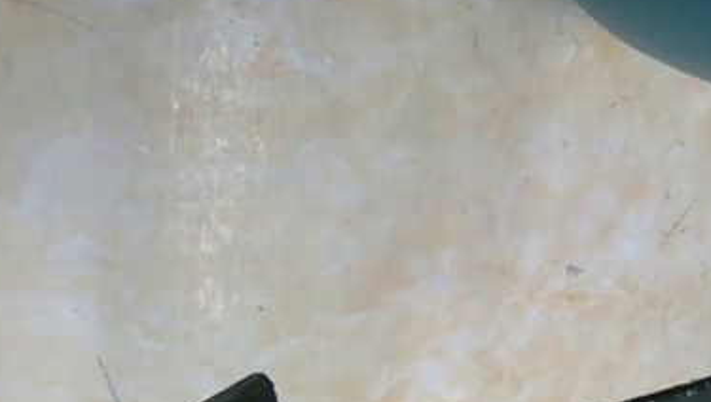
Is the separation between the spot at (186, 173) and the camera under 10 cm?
no
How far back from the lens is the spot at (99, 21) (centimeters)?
~22.3 cm
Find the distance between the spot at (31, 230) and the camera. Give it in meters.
~0.229 m
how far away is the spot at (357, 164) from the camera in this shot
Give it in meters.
~0.274 m
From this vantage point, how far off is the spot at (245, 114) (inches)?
~9.8 in
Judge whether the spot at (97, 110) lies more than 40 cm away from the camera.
no
